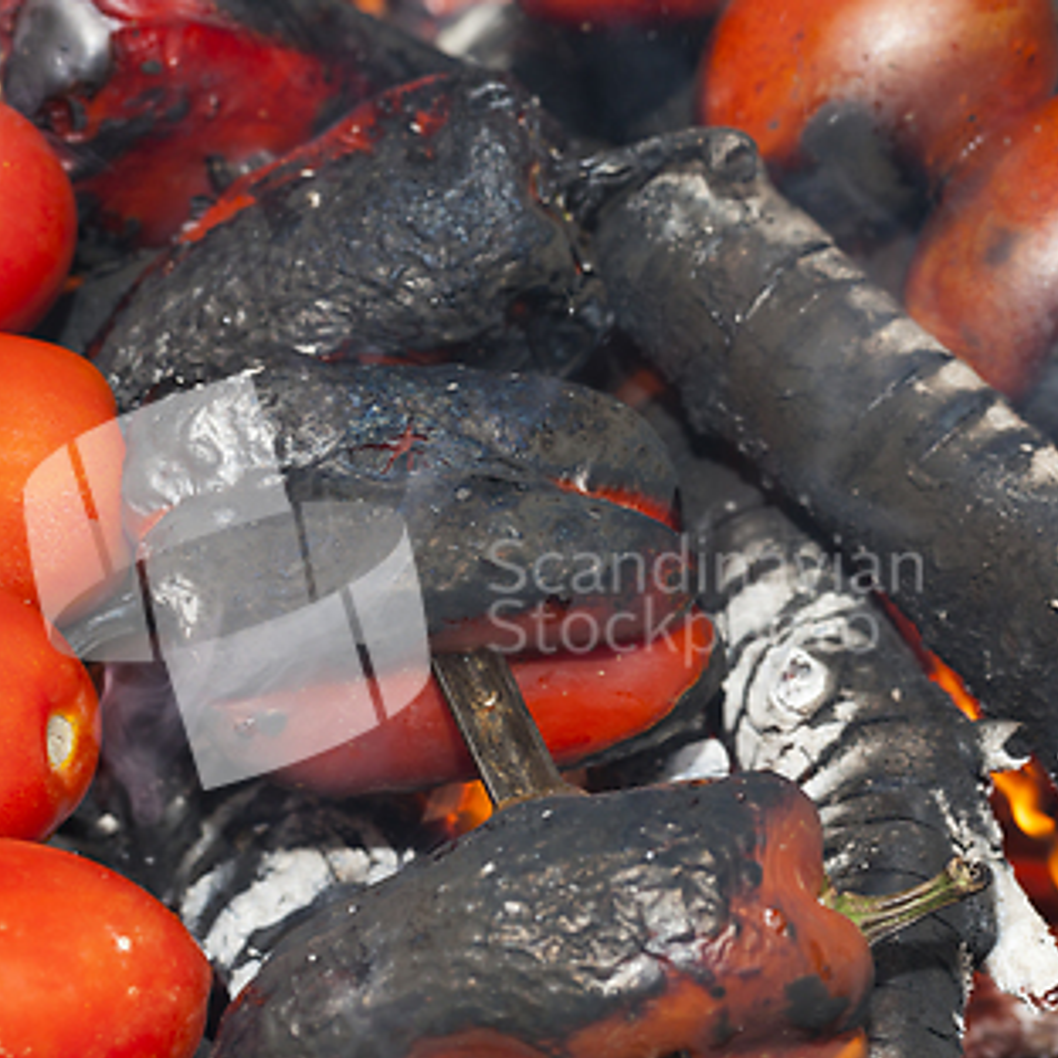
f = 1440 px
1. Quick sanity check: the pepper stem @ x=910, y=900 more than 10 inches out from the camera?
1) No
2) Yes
1
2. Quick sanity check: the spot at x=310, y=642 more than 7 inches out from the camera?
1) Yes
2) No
1
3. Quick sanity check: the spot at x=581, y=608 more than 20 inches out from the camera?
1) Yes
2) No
2
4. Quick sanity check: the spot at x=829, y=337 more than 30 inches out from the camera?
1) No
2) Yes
1
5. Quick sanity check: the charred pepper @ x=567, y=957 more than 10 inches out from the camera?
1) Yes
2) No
2
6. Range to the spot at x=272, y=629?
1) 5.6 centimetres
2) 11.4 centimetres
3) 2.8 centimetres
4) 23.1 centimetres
4
